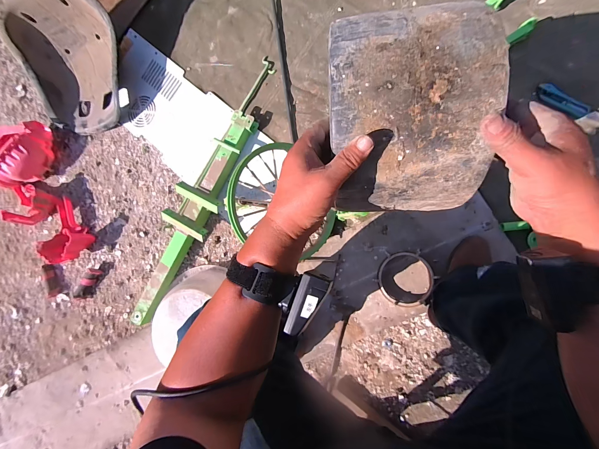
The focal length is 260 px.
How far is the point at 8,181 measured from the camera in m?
0.91

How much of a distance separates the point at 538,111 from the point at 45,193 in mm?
1303

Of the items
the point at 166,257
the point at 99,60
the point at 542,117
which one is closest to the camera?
the point at 542,117

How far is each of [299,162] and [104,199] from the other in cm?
97.3

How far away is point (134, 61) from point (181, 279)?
790mm

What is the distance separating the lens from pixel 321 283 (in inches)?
10.99

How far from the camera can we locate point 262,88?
2.859 ft

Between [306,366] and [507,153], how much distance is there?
2.479 ft

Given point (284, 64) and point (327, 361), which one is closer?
point (327, 361)

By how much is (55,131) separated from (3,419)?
3.462 ft

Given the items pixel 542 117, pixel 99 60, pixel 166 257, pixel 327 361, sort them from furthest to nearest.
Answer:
1. pixel 99 60
2. pixel 166 257
3. pixel 327 361
4. pixel 542 117

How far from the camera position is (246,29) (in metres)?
0.90

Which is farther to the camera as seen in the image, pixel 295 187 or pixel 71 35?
pixel 71 35

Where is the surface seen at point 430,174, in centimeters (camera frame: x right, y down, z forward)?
(14.3, -5.4, 28.8)

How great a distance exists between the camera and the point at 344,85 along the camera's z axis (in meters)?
0.27

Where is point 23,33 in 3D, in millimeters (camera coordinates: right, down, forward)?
(-898, -622, 862)

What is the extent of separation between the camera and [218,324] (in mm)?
266

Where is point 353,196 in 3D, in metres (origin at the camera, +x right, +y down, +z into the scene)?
(0.067, -0.035, 0.328)

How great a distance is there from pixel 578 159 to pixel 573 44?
853 mm

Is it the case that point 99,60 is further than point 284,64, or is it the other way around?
point 99,60

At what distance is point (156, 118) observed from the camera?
93.7 cm

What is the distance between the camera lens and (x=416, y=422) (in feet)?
2.35

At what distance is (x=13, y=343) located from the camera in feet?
3.21
